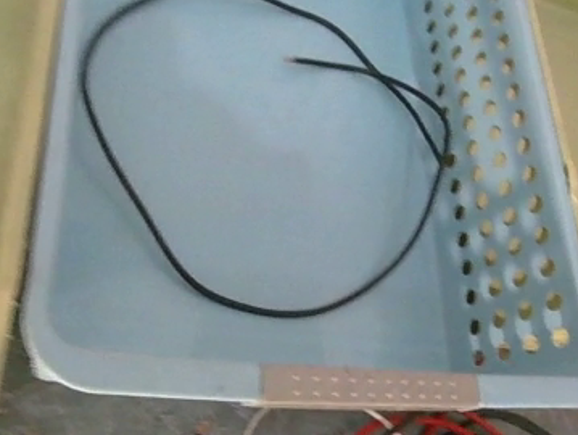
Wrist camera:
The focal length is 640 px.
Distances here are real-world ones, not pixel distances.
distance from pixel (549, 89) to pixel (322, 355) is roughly 6.3 inches
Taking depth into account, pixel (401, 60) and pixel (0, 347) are 11.4 inches apart.
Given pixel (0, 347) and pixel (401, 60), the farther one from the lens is pixel (401, 60).
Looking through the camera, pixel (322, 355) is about 11.2 inches away.
